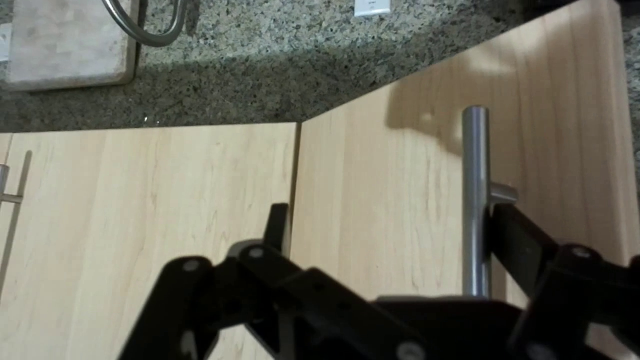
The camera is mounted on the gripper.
Using depth, how far is point (144, 218) from point (201, 20)? No need to be exact.

0.59 m

Compute the depth of point (201, 20) in camera coordinates. No need to be exact.

0.81 m

Find which of point (273, 59) and point (85, 324) lies farther from the camera.

point (273, 59)

